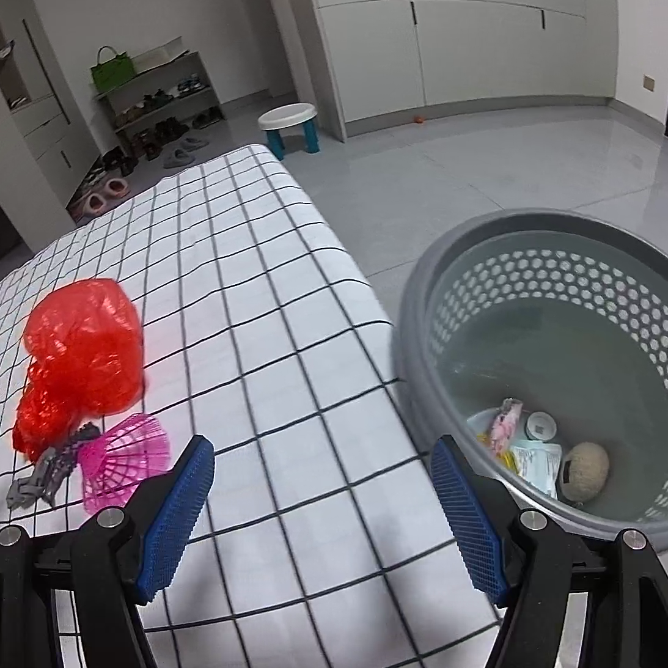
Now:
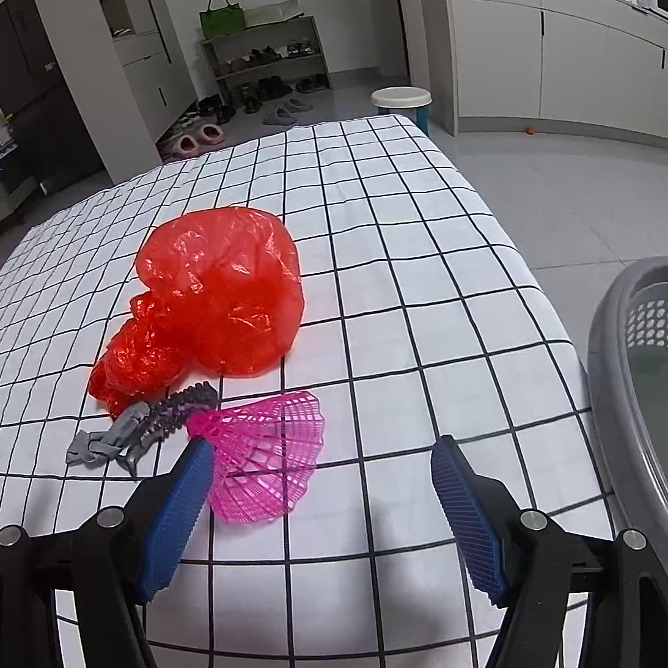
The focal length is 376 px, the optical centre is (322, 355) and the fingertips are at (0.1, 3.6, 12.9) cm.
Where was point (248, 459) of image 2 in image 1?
[124, 475]
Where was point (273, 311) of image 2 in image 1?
[120, 357]
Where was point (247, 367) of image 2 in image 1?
[117, 403]
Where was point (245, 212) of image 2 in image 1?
[85, 285]
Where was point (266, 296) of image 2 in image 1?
[112, 346]
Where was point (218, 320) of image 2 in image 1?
[84, 372]
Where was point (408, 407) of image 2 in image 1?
[232, 411]
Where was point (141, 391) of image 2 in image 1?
[46, 439]
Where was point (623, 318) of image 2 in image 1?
[425, 285]
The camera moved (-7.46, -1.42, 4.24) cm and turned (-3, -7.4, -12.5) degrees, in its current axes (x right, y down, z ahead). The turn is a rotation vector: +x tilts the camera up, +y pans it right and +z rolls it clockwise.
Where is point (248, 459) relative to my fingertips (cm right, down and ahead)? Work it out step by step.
Match in image 1: (124, 475)
Lens distortion: too large to triangulate
Depth ≈ 18.8 cm
Right of the camera ≈ -3.8 cm
Down from the camera ≈ 5.4 cm
Offset = (right, down, depth) - fingertips = (-3.8, 5.4, 18.8) - (0.1, 3.6, 12.9) = (-3.9, 1.8, 5.9) cm
If I closed now, would that point be between the fingertips? no
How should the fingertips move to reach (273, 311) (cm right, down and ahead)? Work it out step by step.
Match in image 1: (120, 357)
Lens distortion: too large to triangulate
Depth ≈ 19.4 cm
Right of the camera = (x - centre x) × depth / focal length = (273 - 322) × 19.4 / 376 = -2.5 cm
Down from the camera = (y - centre y) × depth / focal length = (311 - 355) × 19.4 / 376 = -2.3 cm
Offset = (right, down, depth) - fingertips = (-2.5, -2.3, 19.4) - (0.1, 3.6, 12.9) = (-2.6, -5.9, 6.5) cm
If I closed now, would that point be between the fingertips? no
